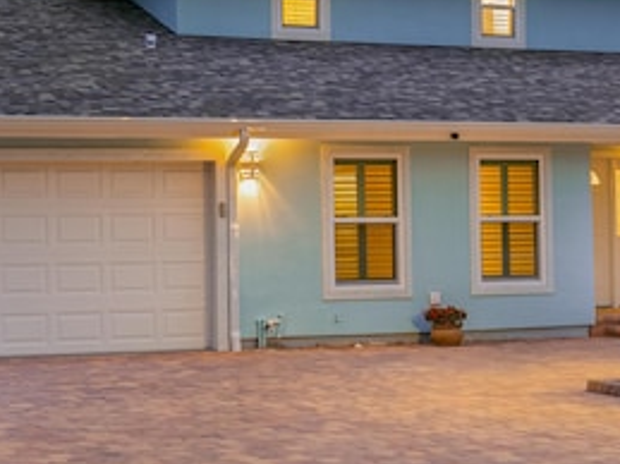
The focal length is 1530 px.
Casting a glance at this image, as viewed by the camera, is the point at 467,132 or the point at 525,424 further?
the point at 467,132

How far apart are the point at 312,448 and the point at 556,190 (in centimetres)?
927

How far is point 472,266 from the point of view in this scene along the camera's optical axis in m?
18.7

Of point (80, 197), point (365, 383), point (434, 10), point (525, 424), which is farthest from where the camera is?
point (434, 10)

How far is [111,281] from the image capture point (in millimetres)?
17330

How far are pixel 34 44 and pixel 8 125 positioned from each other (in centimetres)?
293

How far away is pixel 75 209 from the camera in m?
17.1

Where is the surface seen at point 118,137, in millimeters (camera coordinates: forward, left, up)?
(16974, 2118, 1048)

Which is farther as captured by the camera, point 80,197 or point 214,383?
point 80,197

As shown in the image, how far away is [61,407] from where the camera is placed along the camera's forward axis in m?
12.8

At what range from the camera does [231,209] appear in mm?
17521

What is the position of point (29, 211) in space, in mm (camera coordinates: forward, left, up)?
(16929, 3074, 228)

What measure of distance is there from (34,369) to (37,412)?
3.36 m

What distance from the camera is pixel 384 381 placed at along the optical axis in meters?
14.5

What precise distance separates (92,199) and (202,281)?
1.60 metres

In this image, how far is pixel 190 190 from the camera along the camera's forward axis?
57.9 ft

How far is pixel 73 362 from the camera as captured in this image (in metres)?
16.5

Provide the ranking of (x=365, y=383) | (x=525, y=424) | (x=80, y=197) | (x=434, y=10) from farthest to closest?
(x=434, y=10)
(x=80, y=197)
(x=365, y=383)
(x=525, y=424)

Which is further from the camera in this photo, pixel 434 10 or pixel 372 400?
pixel 434 10

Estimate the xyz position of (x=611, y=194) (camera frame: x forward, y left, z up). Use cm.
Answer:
(2051, -406, 50)

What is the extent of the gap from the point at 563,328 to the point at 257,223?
426 cm

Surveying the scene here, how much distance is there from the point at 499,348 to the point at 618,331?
205 cm

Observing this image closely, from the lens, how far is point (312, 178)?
1802cm
